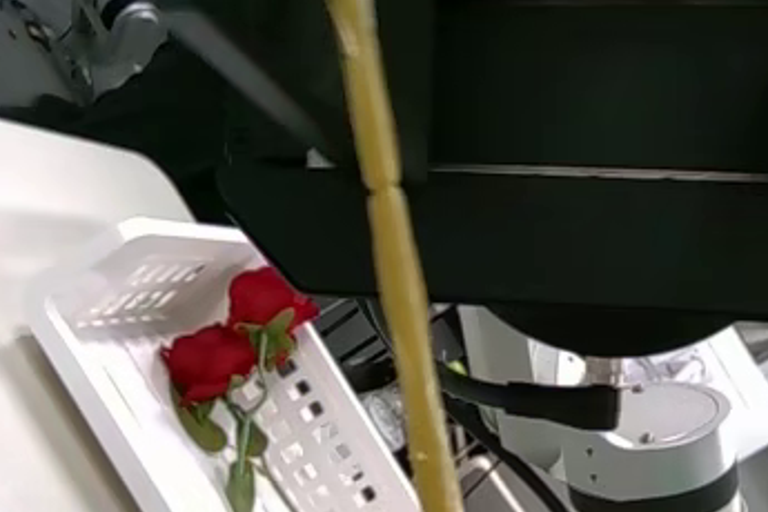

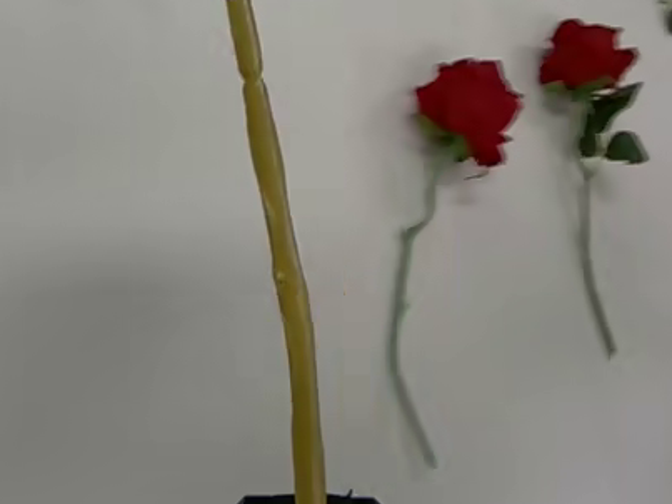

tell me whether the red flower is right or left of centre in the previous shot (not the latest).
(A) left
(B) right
A
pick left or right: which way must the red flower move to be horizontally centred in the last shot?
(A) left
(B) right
A
